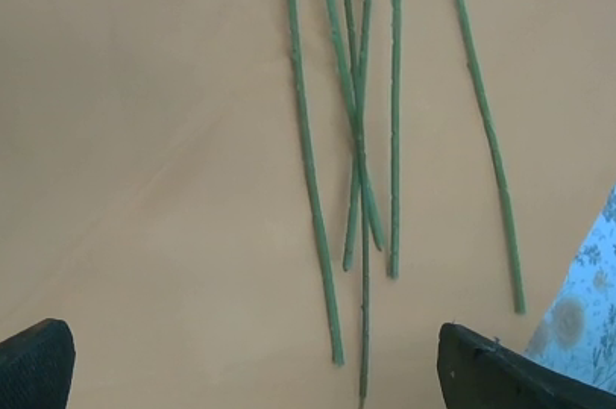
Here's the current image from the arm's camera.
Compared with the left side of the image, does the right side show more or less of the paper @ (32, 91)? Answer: less
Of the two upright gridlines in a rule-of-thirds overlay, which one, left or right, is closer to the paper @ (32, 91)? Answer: left
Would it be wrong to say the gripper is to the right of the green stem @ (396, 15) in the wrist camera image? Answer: yes
